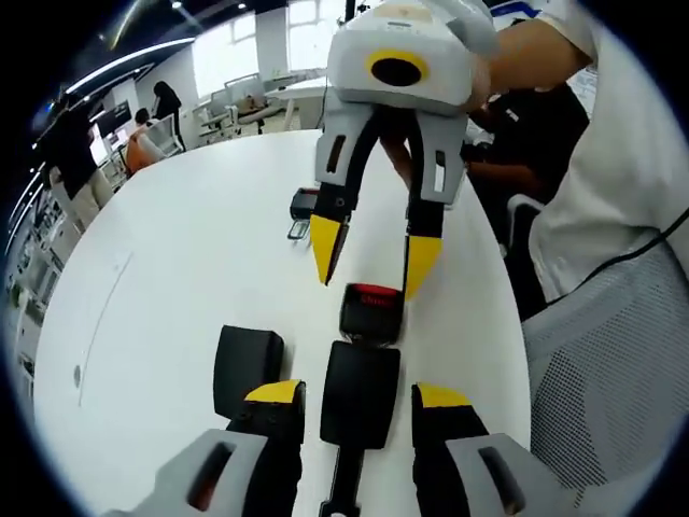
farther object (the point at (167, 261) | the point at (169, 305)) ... point at (167, 261)
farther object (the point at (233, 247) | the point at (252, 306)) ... point at (233, 247)
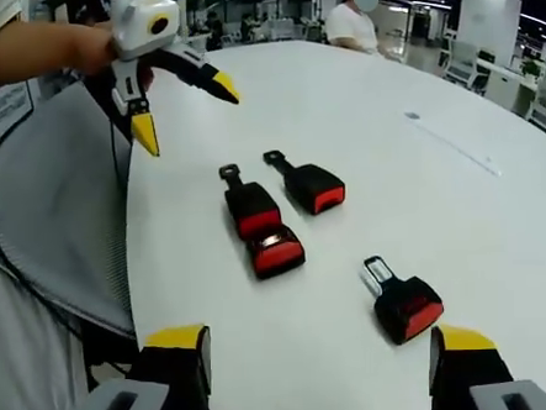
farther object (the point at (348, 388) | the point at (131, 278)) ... point at (131, 278)
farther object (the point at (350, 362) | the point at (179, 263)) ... point at (179, 263)
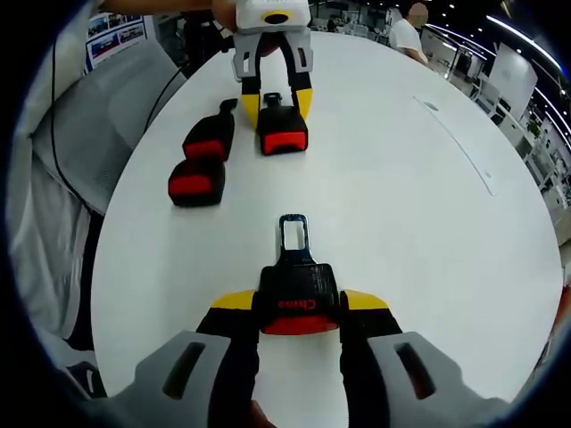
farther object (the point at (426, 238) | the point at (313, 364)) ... point at (426, 238)
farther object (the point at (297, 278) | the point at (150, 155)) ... point at (150, 155)
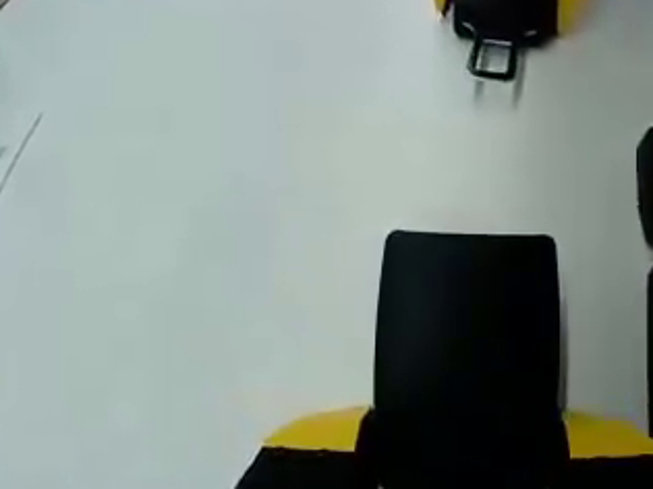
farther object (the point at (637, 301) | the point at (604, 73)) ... point at (604, 73)
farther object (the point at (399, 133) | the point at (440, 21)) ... point at (440, 21)
